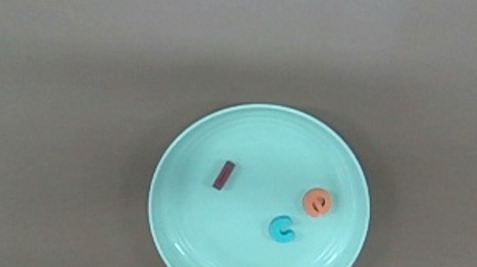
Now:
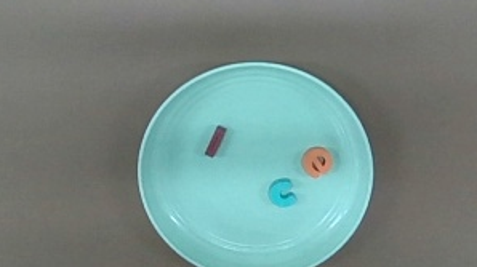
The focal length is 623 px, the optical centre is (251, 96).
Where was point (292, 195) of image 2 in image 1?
[291, 232]
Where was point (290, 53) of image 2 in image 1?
[300, 99]
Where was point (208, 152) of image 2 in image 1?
[216, 185]
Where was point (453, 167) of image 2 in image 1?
[444, 217]
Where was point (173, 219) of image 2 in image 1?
[177, 246]
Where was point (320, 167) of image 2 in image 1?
[320, 207]
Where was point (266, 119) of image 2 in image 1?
[273, 158]
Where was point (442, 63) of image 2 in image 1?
[440, 119]
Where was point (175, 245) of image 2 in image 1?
out of view
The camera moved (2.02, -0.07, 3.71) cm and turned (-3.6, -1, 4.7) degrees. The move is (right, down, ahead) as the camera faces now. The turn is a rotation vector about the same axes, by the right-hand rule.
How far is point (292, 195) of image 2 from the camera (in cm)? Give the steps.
Match in image 1: (291, 232)
Lens distortion: small
With the camera's turn undone = (291, 232) rotated by (3.6, 1, -4.7) degrees = (311, 188)
Disparity in x = 311 - 292 = 19 px
Pixels from centre = 311 - 251 = 60 px
Depth = (focal length * move right - pixels from centre * move ahead) / disparity = (623 * 2.02 - 60 * 3.71) / 19 = (1258.46 - 222.6) / 19 = 1035.86 / 19 = 54.5 cm
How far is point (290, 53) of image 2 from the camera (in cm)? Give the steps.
Match in image 1: (300, 99)
Lens distortion: small
With the camera's turn undone = (300, 99) rotated by (3.6, 1, -4.7) degrees = (310, 55)
Disparity in x = 310 - 290 = 20 px
Pixels from centre = 310 - 251 = 59 px
Depth = (focal length * move right - pixels from centre * move ahead) / disparity = (623 * 2.02 - 59 * 3.71) / 20 = (1258.46 - 218.89) / 20 = 1039.57 / 20 = 52.0 cm
